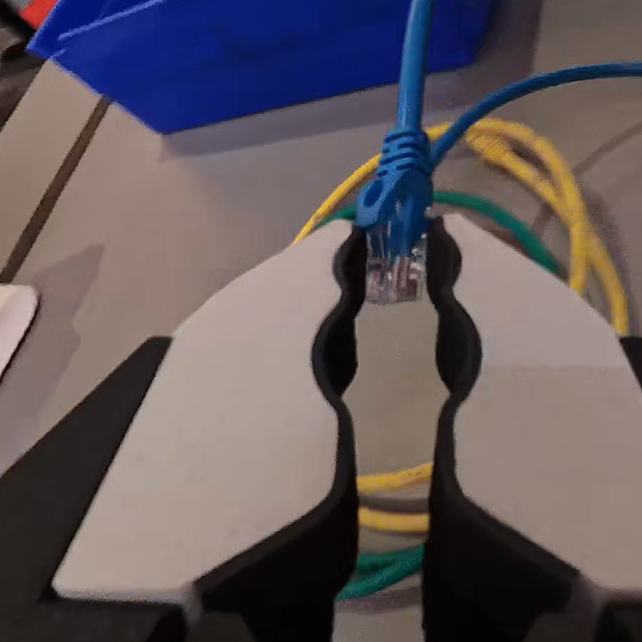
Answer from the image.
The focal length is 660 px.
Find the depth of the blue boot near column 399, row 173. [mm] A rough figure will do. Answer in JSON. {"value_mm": 133}
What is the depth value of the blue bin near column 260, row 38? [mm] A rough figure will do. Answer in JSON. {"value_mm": 373}
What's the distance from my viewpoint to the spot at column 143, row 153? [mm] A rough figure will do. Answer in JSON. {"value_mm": 511}
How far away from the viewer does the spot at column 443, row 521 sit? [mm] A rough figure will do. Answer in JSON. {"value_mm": 75}
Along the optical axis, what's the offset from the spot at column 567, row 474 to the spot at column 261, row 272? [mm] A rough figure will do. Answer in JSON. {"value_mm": 38}
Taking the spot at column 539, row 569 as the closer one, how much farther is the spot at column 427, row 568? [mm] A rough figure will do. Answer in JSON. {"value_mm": 173}
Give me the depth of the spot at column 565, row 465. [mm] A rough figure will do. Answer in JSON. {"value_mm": 73}
